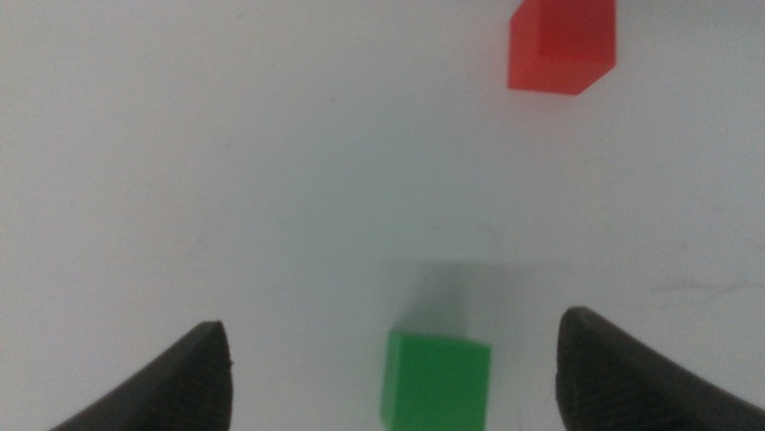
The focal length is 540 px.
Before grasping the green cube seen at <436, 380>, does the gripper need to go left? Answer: No.
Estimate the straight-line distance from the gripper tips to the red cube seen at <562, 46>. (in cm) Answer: 25.8 cm.
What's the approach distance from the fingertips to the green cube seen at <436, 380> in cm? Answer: 14.0 cm.
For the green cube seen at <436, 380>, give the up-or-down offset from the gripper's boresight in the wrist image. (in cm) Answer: Down: 11.4 cm.
